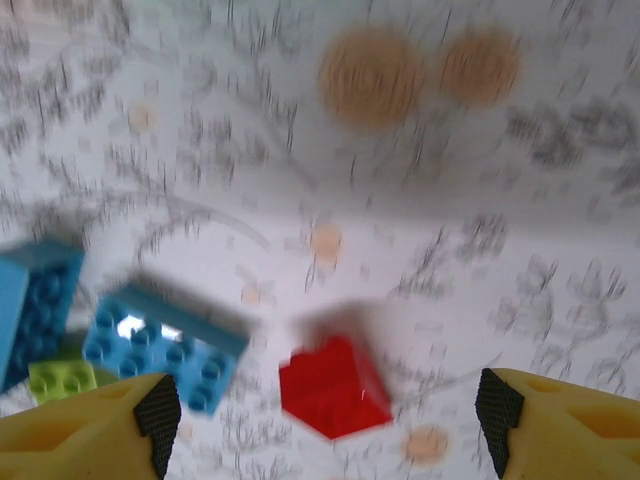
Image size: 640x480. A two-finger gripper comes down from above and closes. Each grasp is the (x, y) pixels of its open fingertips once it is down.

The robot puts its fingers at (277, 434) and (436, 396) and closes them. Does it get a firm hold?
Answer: Yes

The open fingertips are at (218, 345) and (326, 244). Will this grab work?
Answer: No

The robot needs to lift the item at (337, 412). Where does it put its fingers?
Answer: [[280, 418], [401, 338]]

